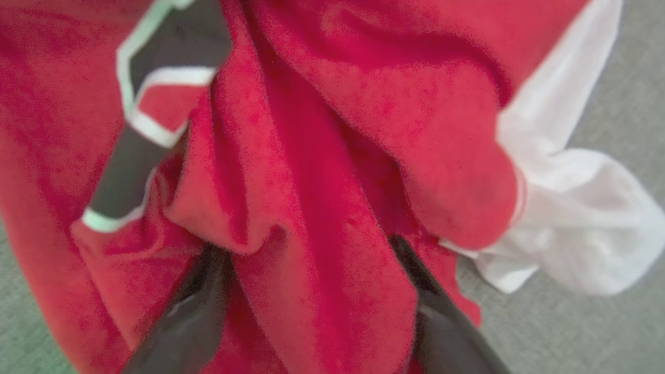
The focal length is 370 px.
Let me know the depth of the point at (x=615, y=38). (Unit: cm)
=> roughly 14.6 cm
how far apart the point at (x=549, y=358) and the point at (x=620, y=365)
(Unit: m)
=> roughly 0.031 m
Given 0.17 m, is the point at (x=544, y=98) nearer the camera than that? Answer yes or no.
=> yes
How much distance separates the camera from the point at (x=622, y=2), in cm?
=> roughly 14.5 cm
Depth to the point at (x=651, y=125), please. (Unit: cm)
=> roughly 14.7 cm
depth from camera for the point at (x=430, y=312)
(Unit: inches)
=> roughly 3.0 in
